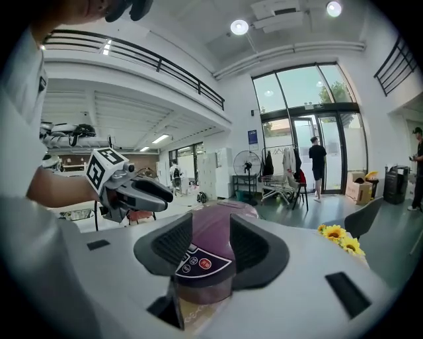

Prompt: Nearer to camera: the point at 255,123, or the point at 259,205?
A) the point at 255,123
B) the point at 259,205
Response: B

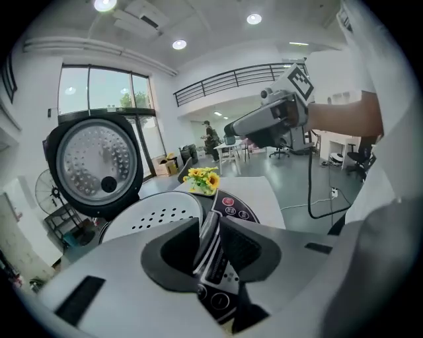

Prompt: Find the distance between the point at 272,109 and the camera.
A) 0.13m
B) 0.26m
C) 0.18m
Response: A

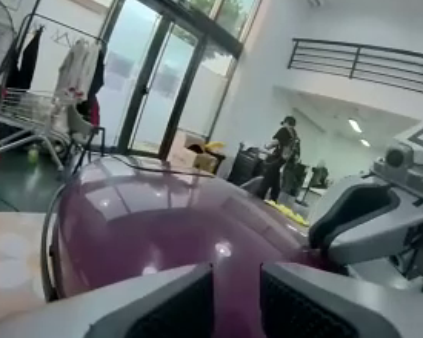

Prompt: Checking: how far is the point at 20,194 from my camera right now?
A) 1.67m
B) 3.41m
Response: A

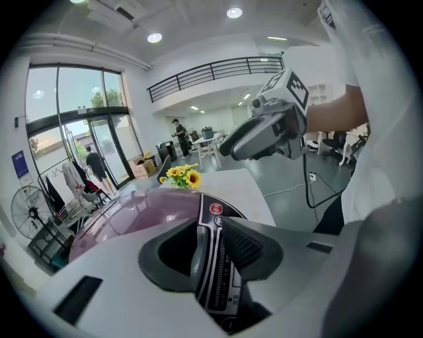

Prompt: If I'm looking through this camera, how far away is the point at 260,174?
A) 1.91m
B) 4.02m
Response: A

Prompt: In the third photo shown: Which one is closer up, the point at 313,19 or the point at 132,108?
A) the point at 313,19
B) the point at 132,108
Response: B

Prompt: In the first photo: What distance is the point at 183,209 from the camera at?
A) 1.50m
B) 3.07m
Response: B

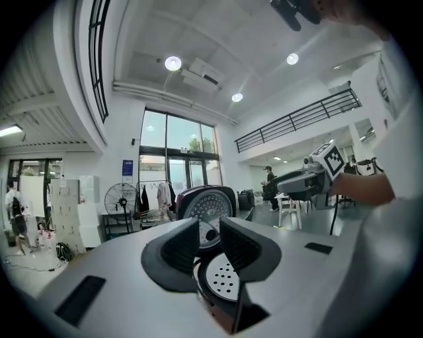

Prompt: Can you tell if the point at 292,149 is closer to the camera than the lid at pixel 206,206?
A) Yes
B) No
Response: B

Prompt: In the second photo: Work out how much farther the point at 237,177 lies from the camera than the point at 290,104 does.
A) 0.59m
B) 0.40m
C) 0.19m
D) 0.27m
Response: A

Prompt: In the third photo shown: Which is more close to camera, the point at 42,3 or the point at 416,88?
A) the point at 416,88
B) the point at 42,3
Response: B

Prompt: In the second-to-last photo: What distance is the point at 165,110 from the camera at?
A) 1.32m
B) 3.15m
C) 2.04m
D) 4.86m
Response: D

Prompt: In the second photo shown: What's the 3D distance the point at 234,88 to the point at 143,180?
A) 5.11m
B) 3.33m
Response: A

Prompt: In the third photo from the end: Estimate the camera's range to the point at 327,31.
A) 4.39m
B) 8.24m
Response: A

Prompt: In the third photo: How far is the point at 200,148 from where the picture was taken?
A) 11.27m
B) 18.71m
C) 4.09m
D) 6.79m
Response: C

